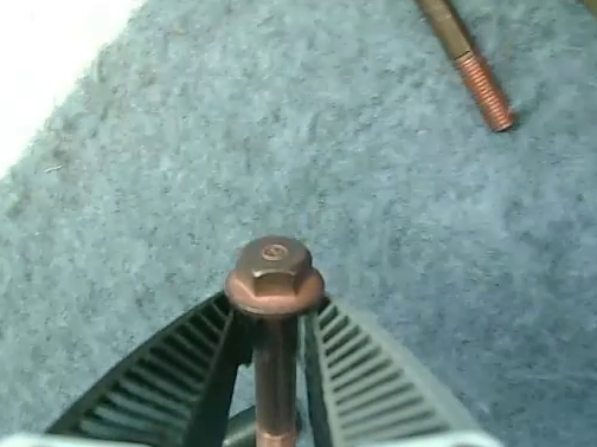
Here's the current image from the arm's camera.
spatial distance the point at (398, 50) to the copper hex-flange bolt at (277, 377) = 12.5 cm
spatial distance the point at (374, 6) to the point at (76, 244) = 15.1 cm
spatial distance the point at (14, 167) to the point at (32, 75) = 3.9 cm
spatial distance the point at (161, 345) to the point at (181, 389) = 1.3 cm
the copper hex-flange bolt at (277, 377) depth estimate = 12.3 cm
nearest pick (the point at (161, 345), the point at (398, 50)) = The point at (161, 345)
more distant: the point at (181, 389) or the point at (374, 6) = The point at (374, 6)
